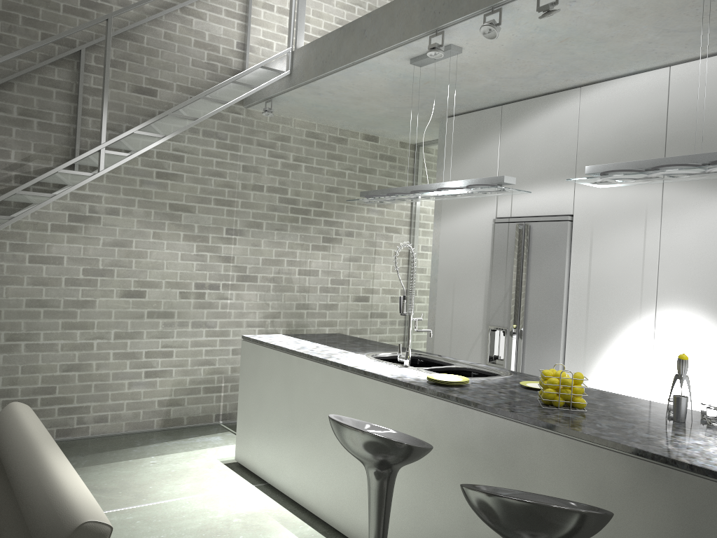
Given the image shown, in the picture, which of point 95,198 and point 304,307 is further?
point 304,307

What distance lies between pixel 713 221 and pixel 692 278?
1.23ft

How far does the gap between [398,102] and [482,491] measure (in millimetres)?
4166

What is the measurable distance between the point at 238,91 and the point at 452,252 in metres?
2.32

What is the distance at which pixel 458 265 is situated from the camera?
556 cm

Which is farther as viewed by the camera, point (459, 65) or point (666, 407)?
point (459, 65)

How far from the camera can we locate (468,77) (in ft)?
15.1

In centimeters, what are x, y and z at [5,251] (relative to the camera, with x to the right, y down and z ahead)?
(-271, -13, 478)

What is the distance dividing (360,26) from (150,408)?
3.63 meters

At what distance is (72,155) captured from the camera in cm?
503

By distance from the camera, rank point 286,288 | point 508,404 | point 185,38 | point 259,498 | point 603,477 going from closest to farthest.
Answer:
point 603,477 → point 508,404 → point 259,498 → point 185,38 → point 286,288

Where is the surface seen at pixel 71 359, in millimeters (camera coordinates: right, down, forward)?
(-2346, 736, 5081)

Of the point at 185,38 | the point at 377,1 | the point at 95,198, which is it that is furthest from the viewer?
the point at 377,1

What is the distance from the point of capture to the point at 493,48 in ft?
13.1

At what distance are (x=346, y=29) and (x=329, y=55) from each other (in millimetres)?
252

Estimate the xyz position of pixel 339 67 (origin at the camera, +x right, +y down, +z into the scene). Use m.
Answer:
(-0.14, -1.47, 4.54)

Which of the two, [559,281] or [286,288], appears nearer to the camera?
[559,281]

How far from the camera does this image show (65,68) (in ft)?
16.3

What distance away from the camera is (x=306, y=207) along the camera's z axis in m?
6.32

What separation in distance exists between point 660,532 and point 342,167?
16.5ft

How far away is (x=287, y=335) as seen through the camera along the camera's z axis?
4.87 m

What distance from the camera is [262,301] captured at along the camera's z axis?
19.9 ft

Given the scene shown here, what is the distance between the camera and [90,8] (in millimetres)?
5070
